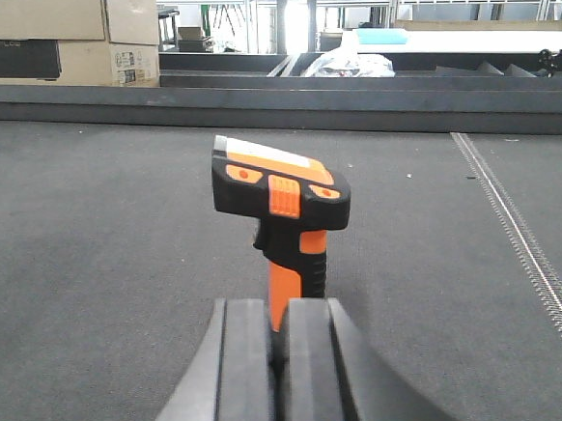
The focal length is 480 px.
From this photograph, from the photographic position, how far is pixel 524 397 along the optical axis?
368 mm

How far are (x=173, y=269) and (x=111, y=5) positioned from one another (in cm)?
66.2

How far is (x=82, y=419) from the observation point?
356mm

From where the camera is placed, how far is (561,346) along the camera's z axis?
415mm

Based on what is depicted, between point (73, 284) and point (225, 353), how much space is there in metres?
0.460

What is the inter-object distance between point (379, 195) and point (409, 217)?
7.1cm

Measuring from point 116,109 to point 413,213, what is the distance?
2.152 feet

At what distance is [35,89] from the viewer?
3.229 ft

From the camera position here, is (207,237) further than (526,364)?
Yes

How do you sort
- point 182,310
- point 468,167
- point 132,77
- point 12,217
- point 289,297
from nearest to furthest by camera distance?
point 289,297 < point 182,310 < point 12,217 < point 468,167 < point 132,77

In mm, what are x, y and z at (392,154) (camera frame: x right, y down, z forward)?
(189, -94, 816)

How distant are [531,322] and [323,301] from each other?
0.401m

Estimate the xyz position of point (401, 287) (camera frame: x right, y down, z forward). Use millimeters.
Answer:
(122, 78, 490)

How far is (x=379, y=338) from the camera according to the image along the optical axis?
16.76 inches

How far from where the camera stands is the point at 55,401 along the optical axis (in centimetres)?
37.1

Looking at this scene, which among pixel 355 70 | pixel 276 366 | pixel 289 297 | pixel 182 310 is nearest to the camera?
pixel 276 366

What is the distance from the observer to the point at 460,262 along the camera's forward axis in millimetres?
529

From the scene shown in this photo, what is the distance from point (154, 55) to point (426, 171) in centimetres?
74.4

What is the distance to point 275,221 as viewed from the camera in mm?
322

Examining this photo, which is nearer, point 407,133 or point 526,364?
point 526,364

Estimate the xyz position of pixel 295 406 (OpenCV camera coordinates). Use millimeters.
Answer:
(2, 33, 83)

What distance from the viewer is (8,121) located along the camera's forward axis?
3.408ft

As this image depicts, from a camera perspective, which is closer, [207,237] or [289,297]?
[289,297]
